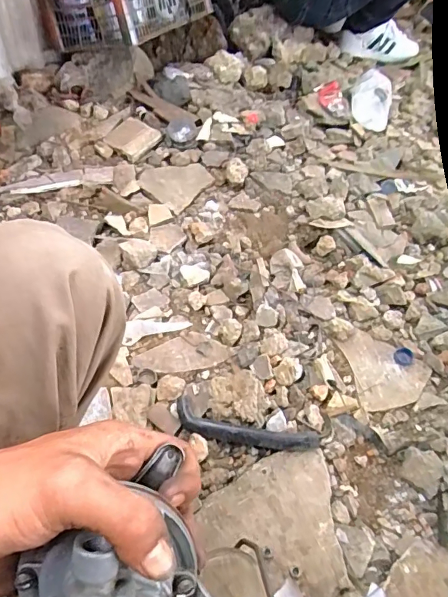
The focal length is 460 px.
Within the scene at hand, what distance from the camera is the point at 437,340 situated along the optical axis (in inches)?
30.15

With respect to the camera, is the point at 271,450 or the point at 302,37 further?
the point at 302,37

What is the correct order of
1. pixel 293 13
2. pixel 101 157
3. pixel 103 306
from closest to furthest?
pixel 103 306
pixel 101 157
pixel 293 13

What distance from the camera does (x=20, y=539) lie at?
18.0 cm

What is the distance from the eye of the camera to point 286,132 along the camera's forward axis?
1.046 m

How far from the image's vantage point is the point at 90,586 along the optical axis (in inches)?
7.07

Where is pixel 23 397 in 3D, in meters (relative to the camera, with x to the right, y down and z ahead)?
(-0.111, 0.055, 0.255)

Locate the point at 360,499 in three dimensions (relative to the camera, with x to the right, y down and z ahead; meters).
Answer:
(0.188, 0.277, 0.634)

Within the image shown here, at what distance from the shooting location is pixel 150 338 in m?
0.739

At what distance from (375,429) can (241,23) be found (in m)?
1.062

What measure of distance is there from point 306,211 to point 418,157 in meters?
0.335

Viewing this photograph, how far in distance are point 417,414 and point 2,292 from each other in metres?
0.641

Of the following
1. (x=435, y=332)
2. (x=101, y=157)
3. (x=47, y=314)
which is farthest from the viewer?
(x=101, y=157)

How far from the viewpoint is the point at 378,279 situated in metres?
0.821

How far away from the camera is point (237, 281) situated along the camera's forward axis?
30.64 inches

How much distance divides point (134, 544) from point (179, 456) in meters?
0.073

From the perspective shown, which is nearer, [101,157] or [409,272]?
[409,272]

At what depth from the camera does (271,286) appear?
82.0 cm

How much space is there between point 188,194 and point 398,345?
492 millimetres

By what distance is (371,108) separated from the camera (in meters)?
1.078

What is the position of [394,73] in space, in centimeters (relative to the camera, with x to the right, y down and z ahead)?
(47.2, -62.2, 127.2)

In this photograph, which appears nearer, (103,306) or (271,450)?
(103,306)

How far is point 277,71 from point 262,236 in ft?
1.691
